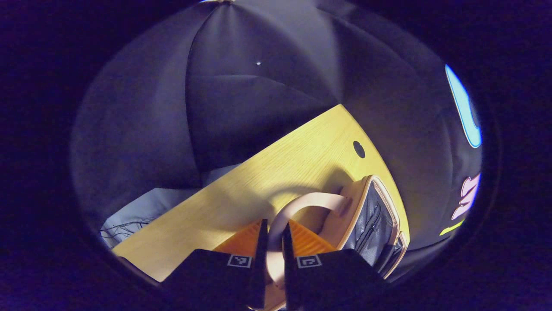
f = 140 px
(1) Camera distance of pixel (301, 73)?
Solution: ~295 mm
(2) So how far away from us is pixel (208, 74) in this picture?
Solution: ~234 mm
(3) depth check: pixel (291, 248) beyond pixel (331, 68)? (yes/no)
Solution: No
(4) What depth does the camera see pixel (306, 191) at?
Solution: ~207 mm
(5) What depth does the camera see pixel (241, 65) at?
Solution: ~248 mm
